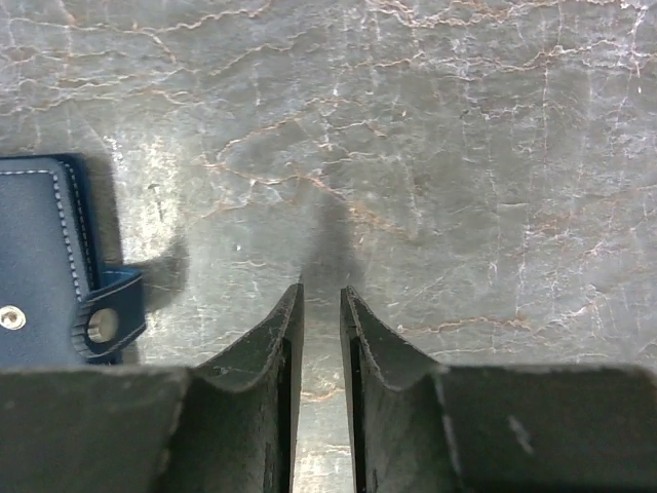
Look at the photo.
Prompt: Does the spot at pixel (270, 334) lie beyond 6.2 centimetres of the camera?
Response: Yes

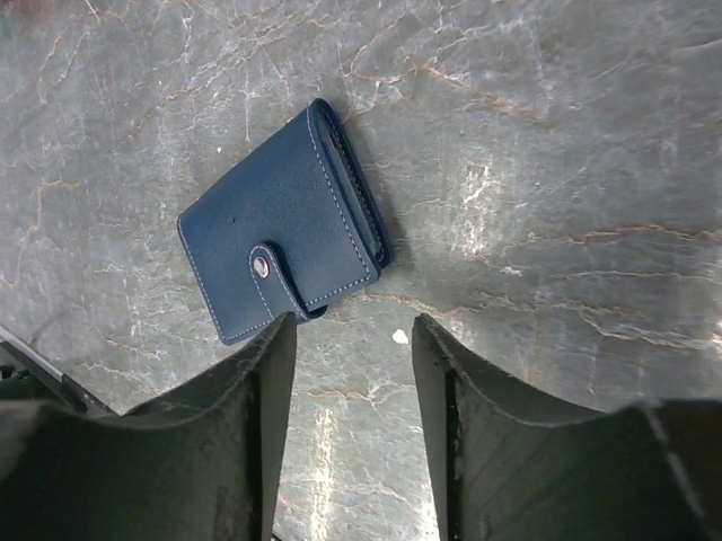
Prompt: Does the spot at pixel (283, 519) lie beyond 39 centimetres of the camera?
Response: No

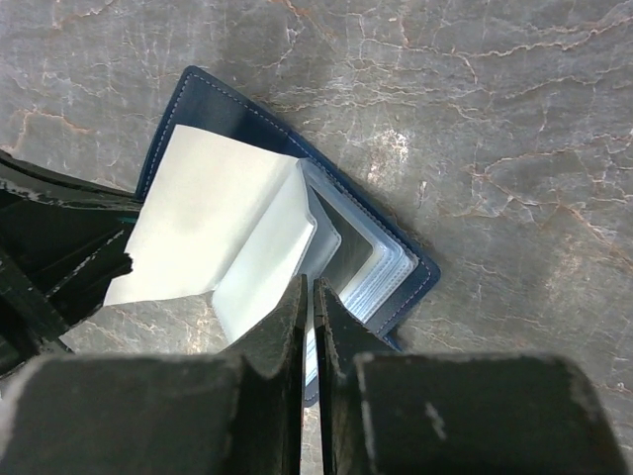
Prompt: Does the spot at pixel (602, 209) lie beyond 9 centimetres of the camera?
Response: Yes

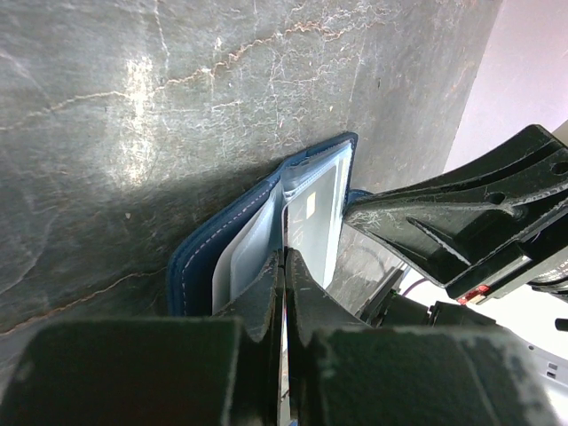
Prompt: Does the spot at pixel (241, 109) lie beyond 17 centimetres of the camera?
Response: No

